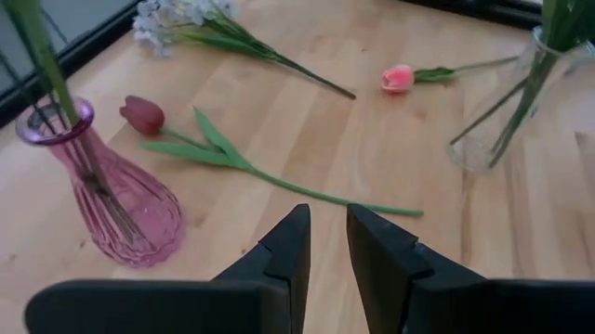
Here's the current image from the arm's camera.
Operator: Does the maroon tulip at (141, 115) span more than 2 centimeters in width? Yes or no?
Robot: yes
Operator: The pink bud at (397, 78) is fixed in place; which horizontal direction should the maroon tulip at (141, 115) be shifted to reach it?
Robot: right
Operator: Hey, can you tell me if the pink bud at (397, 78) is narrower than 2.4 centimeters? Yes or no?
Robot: no
